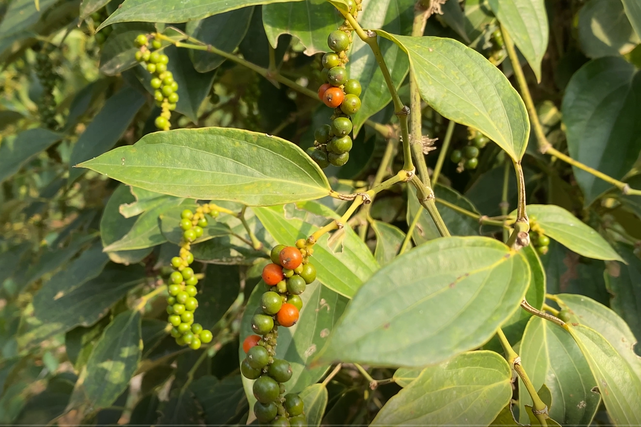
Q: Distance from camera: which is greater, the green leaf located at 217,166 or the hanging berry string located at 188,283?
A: The hanging berry string is further.
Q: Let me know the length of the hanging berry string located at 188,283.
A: It comes to about 8.3 cm.
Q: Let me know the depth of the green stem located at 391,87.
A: I'd estimate 22.9 cm.
